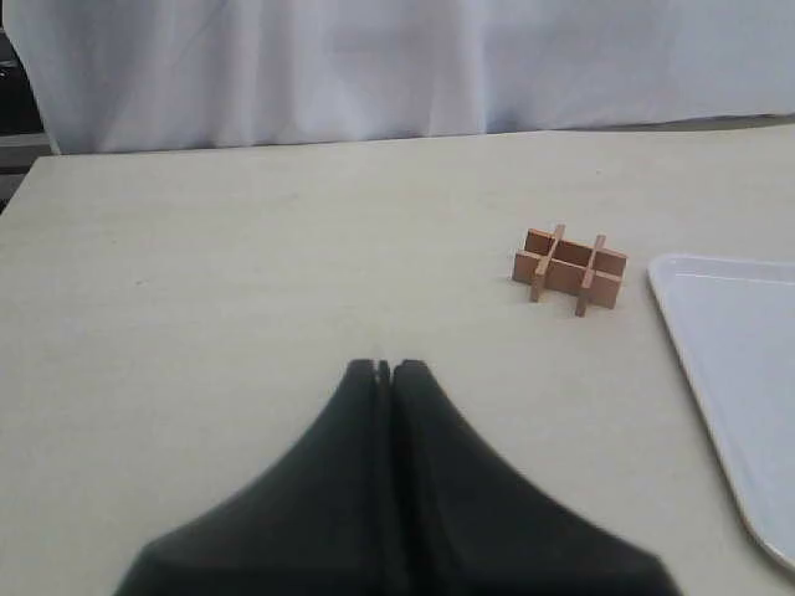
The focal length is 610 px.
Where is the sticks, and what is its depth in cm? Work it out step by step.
Position in the image: (567, 277)
Edges: (516, 252), (621, 284)
Size in pixels = sqrt((621 - 516)**2 + (284 - 252)**2) = 110 px
Real size ~ 7.6 cm
Distance from the camera = focal length * real size / size in pixels = 610 * 7.6 / 110 = 42.1 cm
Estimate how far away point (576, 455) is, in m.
0.323
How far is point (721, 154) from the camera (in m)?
0.639
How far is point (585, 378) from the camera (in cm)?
36.9
